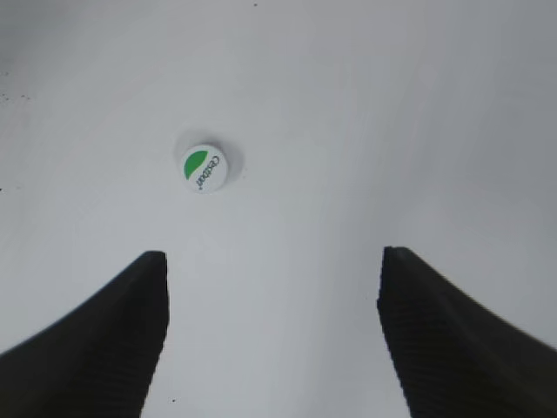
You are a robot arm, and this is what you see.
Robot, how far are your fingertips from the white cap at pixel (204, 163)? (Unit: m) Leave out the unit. 0.153
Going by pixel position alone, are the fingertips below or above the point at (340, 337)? above
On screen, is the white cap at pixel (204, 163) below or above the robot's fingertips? above
